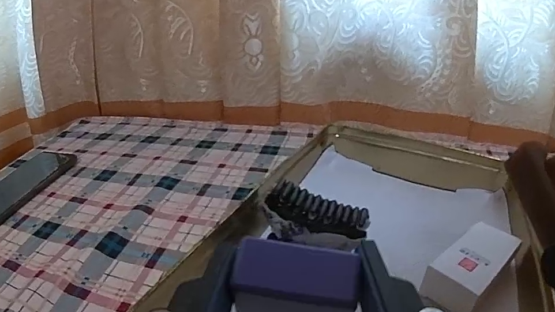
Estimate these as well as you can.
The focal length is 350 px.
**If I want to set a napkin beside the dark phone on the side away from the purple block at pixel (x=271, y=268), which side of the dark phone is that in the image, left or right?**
Left.

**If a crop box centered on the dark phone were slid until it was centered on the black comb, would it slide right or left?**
Right.

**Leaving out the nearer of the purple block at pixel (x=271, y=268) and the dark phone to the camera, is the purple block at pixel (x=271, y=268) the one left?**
No.

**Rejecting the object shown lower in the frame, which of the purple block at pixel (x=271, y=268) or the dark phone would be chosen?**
The dark phone.

